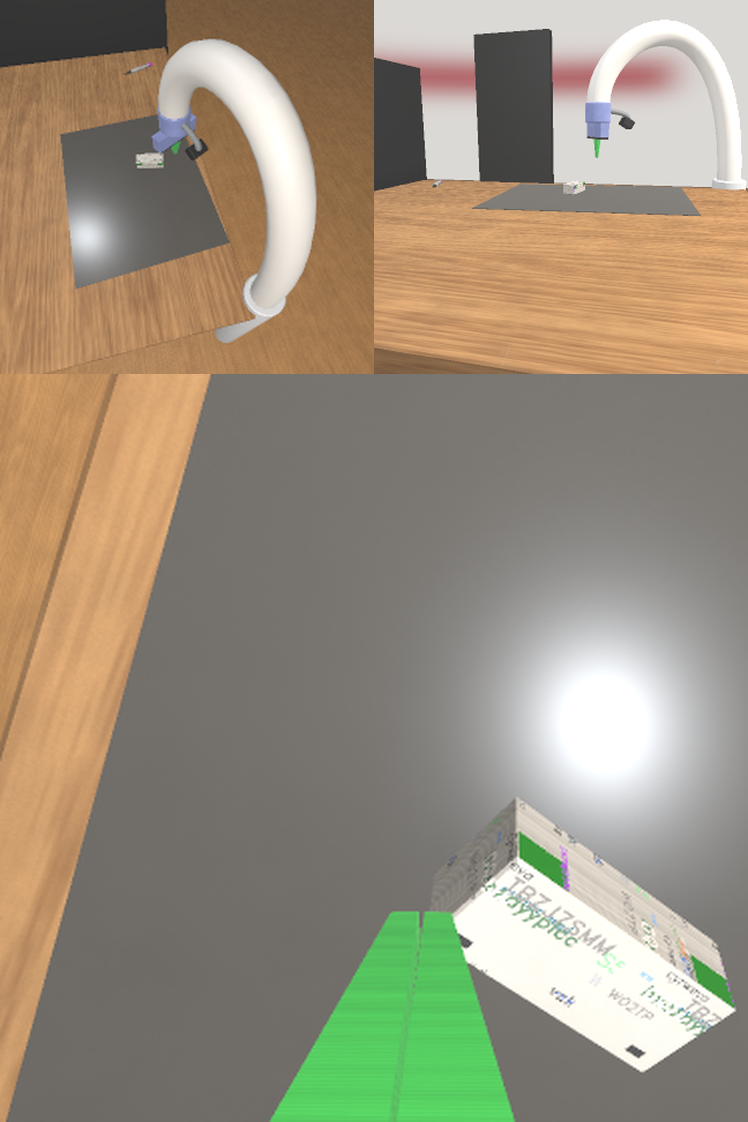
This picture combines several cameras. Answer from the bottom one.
Tell me the distance from the viewpoint to the box near (580, 938). A rough figure will do. About 195 mm.
Which way must you shift to be aligned with the box near (580, 938): left or right? Right.
In the end effector frame, what up/down move lines me up with the box near (580, 938)? A rough figure will do. 61 mm down.
